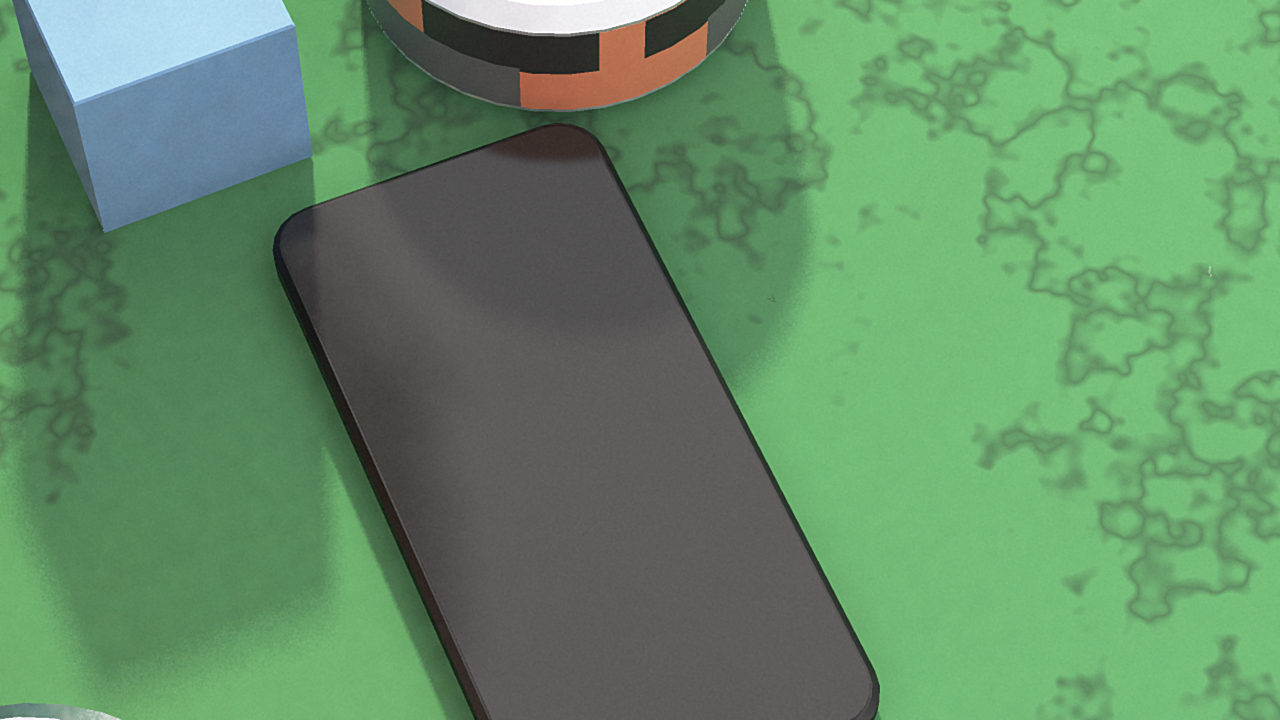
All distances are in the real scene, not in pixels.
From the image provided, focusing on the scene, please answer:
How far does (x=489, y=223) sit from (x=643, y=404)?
0.05m

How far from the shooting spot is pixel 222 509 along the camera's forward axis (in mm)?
605

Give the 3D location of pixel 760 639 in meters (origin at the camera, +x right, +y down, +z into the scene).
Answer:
(0.022, 0.052, 0.584)

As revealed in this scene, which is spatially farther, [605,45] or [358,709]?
[605,45]

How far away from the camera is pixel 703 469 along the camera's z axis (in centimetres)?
60.2

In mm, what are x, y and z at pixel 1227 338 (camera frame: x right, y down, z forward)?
(117, -4, 628)

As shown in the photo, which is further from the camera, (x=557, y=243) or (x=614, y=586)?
(x=557, y=243)

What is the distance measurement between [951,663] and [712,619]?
4.6 cm

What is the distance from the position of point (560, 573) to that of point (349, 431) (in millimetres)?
52

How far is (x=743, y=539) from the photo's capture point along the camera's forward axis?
23.39 inches

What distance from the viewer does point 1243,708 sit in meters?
0.59

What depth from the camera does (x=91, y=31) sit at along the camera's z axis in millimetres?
607

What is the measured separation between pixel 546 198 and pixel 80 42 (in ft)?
0.32

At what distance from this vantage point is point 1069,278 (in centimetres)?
63.4

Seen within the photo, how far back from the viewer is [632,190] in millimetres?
644

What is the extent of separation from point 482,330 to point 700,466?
5.2 cm

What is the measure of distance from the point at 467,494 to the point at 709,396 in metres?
0.05

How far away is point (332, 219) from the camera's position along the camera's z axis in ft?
2.06

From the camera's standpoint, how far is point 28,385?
0.62m

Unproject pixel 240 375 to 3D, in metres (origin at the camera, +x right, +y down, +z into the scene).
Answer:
(-0.078, 0.003, 0.620)
